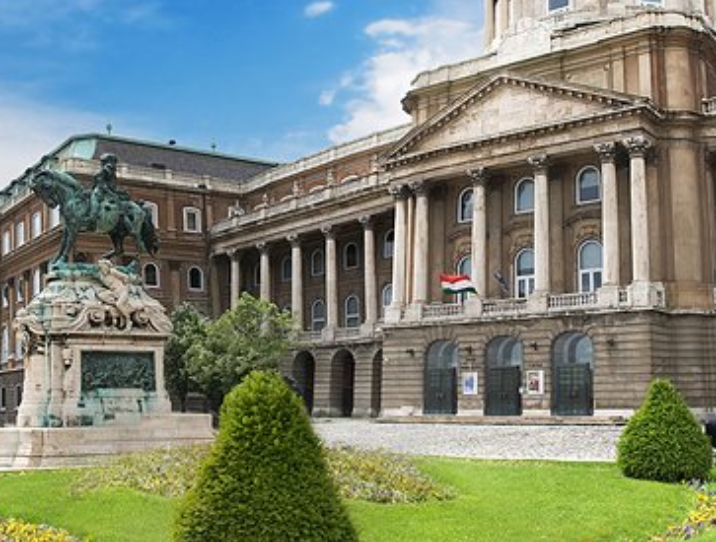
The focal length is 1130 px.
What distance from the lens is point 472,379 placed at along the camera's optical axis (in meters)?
53.9

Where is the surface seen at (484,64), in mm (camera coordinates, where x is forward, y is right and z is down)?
(60331, 6816, -11211)

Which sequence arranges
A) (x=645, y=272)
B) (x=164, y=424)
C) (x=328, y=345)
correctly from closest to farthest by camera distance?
(x=164, y=424), (x=645, y=272), (x=328, y=345)

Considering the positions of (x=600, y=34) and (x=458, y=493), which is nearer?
(x=458, y=493)

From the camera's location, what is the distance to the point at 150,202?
8109 centimetres

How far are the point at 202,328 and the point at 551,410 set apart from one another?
2020 cm

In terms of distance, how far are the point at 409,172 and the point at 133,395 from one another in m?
31.6

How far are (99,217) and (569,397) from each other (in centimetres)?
2650

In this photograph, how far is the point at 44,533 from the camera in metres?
13.7

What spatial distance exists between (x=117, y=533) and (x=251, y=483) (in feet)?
16.8

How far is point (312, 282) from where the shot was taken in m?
75.8

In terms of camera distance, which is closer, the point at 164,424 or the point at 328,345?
the point at 164,424

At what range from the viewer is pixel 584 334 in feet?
165

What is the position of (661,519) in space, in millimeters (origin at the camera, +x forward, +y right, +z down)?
(13708, 3700, 3026)

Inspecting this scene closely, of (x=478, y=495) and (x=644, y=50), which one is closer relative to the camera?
(x=478, y=495)

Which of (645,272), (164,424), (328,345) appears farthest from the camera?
(328,345)

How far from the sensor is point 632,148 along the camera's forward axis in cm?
4957

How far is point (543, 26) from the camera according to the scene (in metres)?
59.1

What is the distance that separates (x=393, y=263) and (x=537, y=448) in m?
28.5

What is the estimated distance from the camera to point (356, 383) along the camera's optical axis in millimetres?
67657

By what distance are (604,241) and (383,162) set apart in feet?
48.9

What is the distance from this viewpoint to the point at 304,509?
28.9 feet

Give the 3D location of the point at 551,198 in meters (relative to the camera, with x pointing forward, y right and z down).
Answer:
(54.34, 9.40, -3.54)
